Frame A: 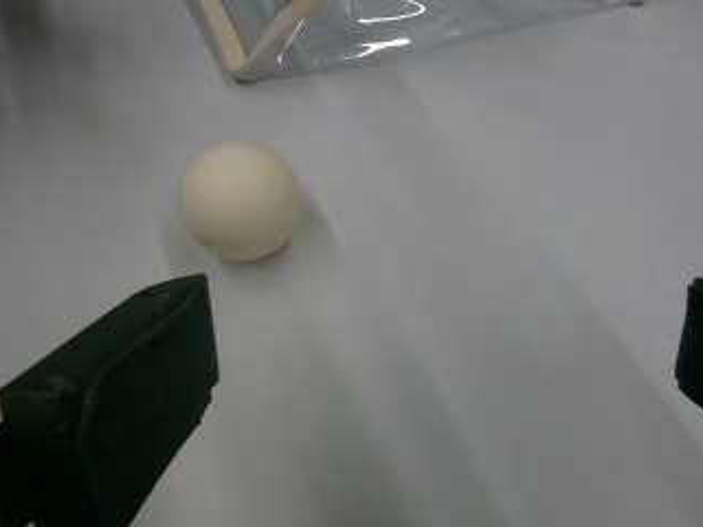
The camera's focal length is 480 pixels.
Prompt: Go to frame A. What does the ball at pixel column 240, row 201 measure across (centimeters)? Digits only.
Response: 3.8

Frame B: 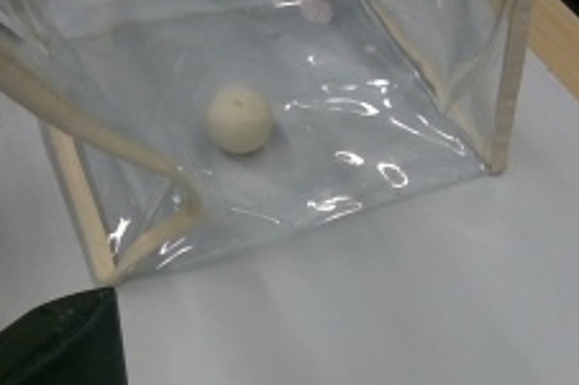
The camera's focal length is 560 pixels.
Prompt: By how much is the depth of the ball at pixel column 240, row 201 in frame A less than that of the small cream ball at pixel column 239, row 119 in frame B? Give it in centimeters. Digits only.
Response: 17.8

